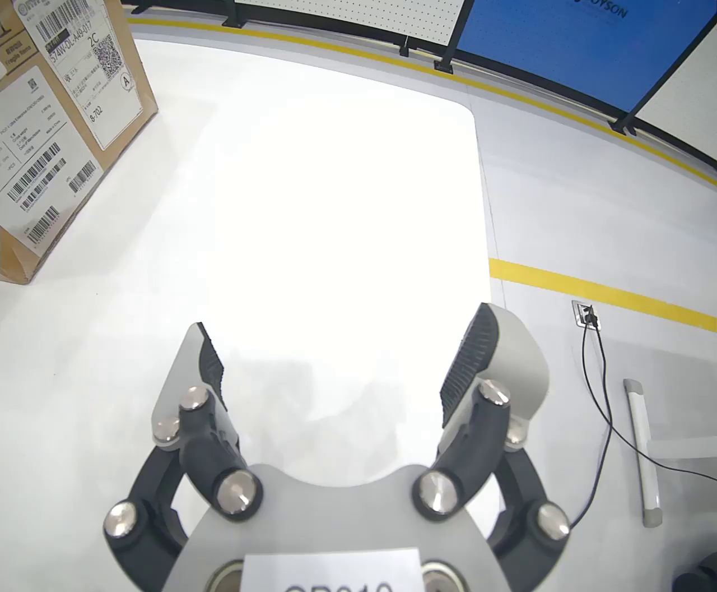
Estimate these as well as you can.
In this image, the depth of the spot at (x=421, y=447) is roughly 184 millimetres.
The Euclidean distance from the spot at (x=385, y=392) to the spot at (x=68, y=203) measures 303 millimetres.
Between the spot at (x=219, y=6) and the spot at (x=68, y=203), the greater distance from the camera belongs to the spot at (x=219, y=6).
Between the spot at (x=144, y=86) and the spot at (x=385, y=392), the one more in the foreground is the spot at (x=385, y=392).
The distance from the spot at (x=144, y=86) to the spot at (x=421, y=447) is 413 millimetres.
The actual distance between the spot at (x=263, y=401) and the spot at (x=219, y=6) is close to 2715 millimetres.
